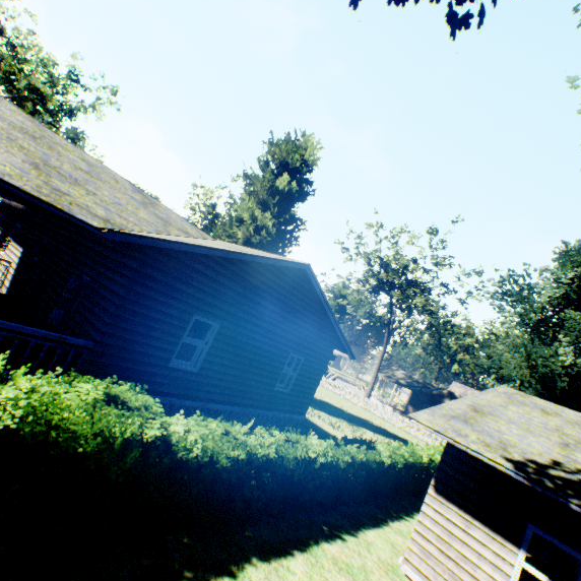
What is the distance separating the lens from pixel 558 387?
34750mm

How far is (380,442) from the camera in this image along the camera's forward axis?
12.9m

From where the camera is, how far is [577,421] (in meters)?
9.86

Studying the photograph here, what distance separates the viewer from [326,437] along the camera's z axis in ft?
33.1

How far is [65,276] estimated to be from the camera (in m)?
10.2

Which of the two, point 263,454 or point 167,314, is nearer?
point 263,454

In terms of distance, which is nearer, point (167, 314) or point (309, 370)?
point (167, 314)

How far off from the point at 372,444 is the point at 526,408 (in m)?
5.15

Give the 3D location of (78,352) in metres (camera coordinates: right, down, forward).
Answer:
(-5.07, 1.50, 7.91)

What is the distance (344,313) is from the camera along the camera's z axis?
174 ft

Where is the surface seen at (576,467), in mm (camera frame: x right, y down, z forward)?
(6215, 3851, 6857)

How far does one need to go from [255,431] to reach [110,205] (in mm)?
6629

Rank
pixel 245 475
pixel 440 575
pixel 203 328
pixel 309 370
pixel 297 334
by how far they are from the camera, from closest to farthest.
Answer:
pixel 245 475
pixel 440 575
pixel 297 334
pixel 309 370
pixel 203 328

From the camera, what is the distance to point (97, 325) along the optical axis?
25.9 ft

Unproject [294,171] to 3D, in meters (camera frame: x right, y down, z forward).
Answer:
(0.31, -9.70, 26.55)

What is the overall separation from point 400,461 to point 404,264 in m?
26.7

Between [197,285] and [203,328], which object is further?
[203,328]

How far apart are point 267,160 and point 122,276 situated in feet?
73.0

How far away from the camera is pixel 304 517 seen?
8496mm

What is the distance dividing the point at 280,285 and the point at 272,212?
14769mm

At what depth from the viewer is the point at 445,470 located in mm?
8240

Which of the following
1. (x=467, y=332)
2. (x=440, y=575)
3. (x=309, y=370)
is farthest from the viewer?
(x=467, y=332)

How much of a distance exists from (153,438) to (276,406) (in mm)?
7963
